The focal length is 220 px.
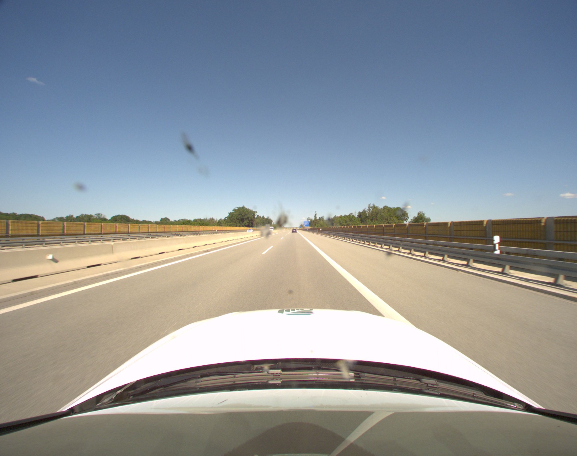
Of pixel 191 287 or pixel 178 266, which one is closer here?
pixel 191 287

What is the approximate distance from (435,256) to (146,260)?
44.6 feet

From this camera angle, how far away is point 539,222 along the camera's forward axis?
681 centimetres

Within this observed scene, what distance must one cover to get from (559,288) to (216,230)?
62.9 metres

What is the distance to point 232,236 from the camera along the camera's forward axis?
86.5 ft

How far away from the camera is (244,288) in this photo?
5544 millimetres

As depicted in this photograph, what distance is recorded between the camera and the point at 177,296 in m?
4.96

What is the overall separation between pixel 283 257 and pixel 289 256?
68 cm

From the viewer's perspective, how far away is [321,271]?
7.63m

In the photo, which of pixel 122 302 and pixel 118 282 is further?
pixel 118 282

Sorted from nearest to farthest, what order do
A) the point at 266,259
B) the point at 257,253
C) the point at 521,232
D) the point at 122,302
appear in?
the point at 122,302
the point at 521,232
the point at 266,259
the point at 257,253

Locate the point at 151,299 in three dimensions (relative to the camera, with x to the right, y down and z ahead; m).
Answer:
(-3.10, 1.57, 4.73)

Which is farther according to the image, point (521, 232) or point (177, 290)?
point (521, 232)

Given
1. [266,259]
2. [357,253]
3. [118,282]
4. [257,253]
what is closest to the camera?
[118,282]

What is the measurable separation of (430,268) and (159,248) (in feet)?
43.0

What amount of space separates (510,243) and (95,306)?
40.0ft

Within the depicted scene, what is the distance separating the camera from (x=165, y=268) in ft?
27.8

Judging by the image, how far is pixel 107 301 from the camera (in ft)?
15.3

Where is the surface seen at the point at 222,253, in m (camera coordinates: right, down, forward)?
(-4.45, 1.66, 13.71)

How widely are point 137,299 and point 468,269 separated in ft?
31.5

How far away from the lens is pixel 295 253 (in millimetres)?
13380

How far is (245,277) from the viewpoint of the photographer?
6.86 meters

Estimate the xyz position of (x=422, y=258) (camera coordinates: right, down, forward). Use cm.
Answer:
(600, 144, 993)
